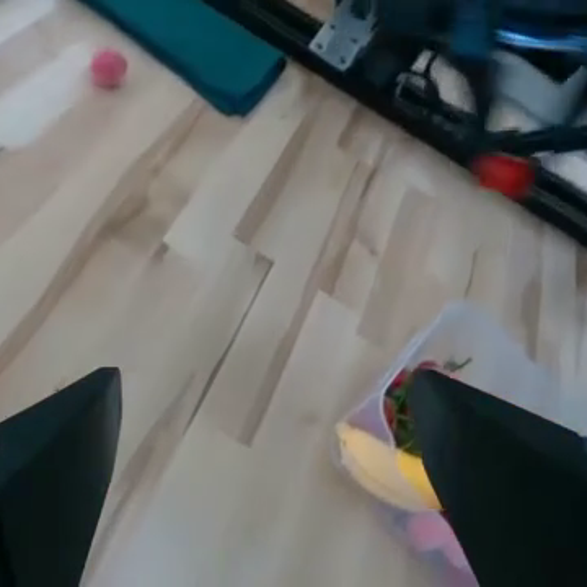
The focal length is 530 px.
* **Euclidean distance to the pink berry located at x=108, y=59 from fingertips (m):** 0.438
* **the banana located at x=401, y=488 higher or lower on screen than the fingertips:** lower
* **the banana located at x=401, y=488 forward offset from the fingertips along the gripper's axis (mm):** 186
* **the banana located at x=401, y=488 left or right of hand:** right
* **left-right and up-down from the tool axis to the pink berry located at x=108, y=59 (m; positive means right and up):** (-0.110, 0.096)
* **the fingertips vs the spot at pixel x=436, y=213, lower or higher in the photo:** lower
